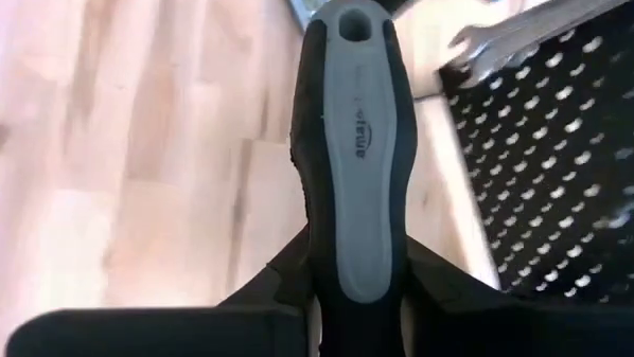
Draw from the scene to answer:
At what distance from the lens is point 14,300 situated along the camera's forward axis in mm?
238

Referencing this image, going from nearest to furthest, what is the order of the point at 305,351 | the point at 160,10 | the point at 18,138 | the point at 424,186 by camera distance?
the point at 305,351
the point at 18,138
the point at 160,10
the point at 424,186

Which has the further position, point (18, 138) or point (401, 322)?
point (18, 138)

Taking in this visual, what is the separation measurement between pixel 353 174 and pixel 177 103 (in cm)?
25.5

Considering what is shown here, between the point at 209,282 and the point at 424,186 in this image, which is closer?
the point at 209,282

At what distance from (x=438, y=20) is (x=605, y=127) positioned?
207mm

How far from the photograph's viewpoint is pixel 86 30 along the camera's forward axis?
0.875ft

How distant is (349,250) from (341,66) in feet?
0.13

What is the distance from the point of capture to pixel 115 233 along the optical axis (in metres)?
0.26

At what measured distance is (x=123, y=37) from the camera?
0.28 meters

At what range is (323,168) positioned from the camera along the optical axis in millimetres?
74

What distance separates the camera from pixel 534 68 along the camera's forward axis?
29.2cm

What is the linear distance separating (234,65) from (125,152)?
0.385 ft

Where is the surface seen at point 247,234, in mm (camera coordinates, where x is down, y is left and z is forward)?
(49, 60, 298)

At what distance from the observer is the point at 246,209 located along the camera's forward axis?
30.0cm

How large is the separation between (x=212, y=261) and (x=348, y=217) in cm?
24.2

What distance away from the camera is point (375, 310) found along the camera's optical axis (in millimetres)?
71

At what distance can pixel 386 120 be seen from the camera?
7.5 cm

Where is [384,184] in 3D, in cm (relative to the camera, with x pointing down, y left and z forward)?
(0.1, -1.4, 7.3)

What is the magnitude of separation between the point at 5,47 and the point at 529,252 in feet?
1.58

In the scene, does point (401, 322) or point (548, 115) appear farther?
point (548, 115)

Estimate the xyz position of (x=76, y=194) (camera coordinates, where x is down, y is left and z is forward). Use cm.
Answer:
(1.2, 18.0, 25.6)

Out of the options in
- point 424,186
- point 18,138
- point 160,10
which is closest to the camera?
point 18,138
